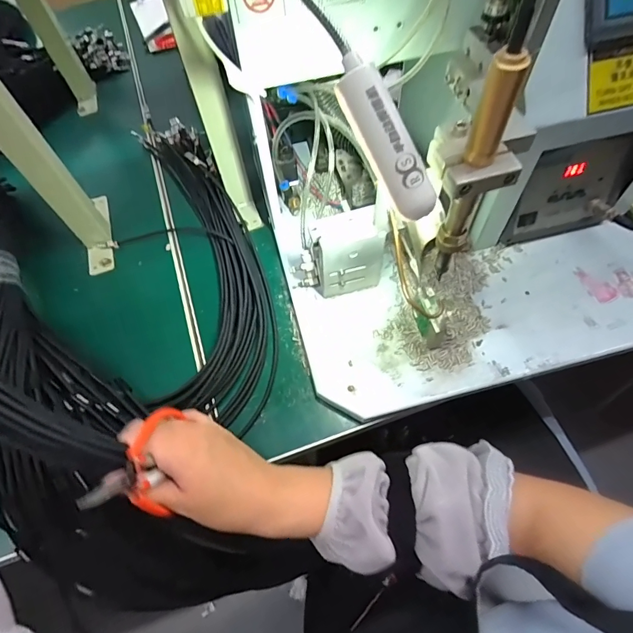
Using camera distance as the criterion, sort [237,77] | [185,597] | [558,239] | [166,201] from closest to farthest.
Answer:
[237,77] → [185,597] → [558,239] → [166,201]

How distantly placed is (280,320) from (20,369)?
244mm

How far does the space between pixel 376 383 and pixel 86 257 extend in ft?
1.271

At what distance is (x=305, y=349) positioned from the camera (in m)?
0.410

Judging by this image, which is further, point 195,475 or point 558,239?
point 558,239

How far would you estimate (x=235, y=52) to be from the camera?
1.040 ft

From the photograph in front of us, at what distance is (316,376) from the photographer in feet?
1.291

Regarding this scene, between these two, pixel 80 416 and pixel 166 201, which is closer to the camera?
pixel 80 416

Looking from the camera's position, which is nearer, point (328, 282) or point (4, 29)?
point (328, 282)

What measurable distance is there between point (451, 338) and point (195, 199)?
1.184 feet

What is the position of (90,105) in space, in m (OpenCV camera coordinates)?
(-0.356, -0.334, 0.643)

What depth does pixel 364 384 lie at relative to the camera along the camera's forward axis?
0.383 m

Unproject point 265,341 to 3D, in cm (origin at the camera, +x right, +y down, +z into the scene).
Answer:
(-5.3, 2.6, 42.5)

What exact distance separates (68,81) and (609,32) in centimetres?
70.0

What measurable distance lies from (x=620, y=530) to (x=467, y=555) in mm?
91

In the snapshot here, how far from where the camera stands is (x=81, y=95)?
0.643 metres

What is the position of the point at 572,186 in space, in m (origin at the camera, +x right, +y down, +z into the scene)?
(0.263, -0.134, 0.420)

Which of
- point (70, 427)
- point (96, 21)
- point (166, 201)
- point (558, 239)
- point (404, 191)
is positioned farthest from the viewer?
point (96, 21)

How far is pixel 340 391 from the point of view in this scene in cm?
38.0

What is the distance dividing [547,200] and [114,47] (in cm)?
72.3

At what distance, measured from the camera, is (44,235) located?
1.720 feet

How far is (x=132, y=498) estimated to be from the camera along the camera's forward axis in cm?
25.7

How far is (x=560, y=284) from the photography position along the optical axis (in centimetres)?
42.9
